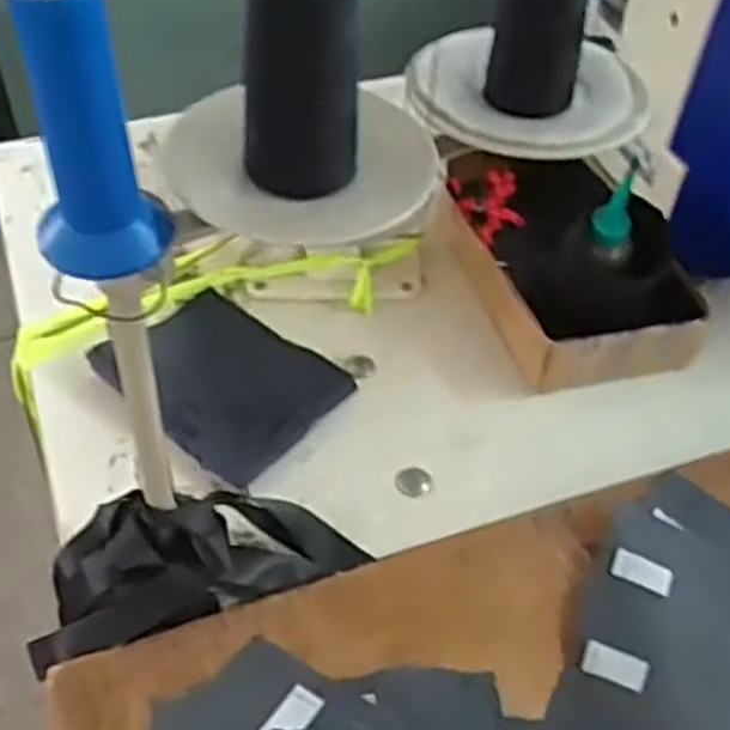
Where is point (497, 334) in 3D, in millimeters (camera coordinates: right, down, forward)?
(109, -25, 771)

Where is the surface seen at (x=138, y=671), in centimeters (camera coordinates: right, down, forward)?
(-13.8, 18.8, 57.8)

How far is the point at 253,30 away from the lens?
404 millimetres

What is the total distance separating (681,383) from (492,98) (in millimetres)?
350

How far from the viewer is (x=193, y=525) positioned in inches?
23.01

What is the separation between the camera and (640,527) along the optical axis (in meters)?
0.652

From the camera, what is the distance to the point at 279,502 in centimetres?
64.3

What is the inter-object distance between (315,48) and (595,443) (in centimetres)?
41.3

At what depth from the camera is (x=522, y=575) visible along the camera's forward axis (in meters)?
0.612

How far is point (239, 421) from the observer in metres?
0.705

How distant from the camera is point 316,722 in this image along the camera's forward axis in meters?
0.551

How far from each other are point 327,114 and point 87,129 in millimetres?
105

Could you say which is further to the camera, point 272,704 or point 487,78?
point 272,704

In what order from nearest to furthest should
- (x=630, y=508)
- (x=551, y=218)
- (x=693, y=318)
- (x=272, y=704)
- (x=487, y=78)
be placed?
(x=487, y=78)
(x=272, y=704)
(x=630, y=508)
(x=693, y=318)
(x=551, y=218)

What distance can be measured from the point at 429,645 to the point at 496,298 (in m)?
0.303

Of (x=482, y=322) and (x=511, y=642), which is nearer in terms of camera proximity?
(x=511, y=642)

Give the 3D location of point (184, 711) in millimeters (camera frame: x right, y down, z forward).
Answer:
(-106, 205, 559)

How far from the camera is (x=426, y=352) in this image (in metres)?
0.777

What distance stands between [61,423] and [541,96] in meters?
0.425

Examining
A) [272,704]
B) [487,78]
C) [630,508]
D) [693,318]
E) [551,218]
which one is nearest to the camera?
[487,78]

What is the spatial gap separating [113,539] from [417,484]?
21.8 cm

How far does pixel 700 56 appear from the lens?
72.3 centimetres

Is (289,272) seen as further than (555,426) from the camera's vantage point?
Yes
